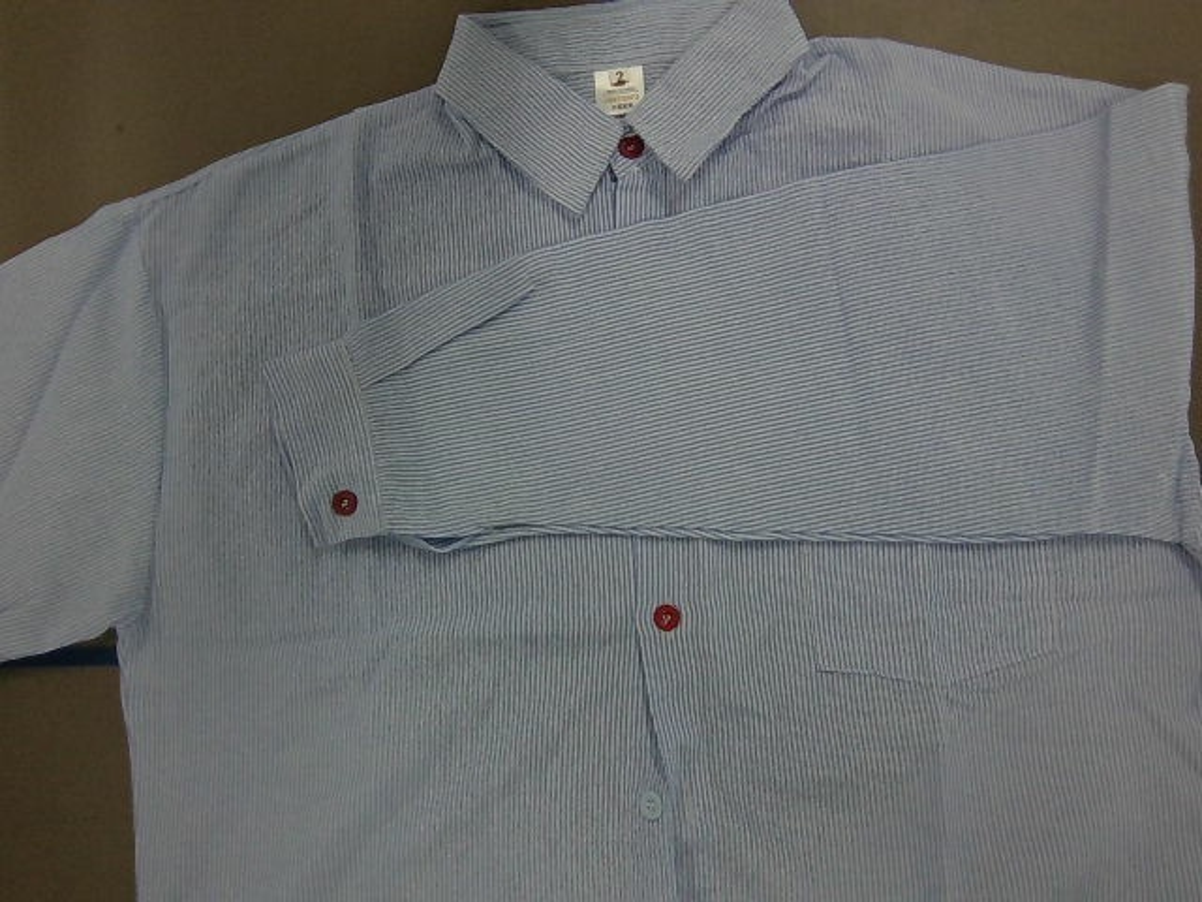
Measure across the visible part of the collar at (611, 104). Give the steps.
True size ~ 15.4 cm
Edge pixels: (465, 118), (766, 91)
Apparent size = sqrt((766 - 465)**2 + (118 - 91)**2) = 302 px
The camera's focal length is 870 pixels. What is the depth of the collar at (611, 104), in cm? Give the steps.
Distance from the camera = focal length * true size / apparent size = 870 * 15.4 / 302 = 44.4 cm
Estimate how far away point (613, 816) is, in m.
0.419
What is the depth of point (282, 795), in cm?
43.3
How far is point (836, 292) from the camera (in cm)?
43.5
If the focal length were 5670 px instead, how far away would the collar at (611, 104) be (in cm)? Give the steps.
Distance from the camera = focal length * true size / apparent size = 5670 * 15.4 / 302 = 289.1 cm
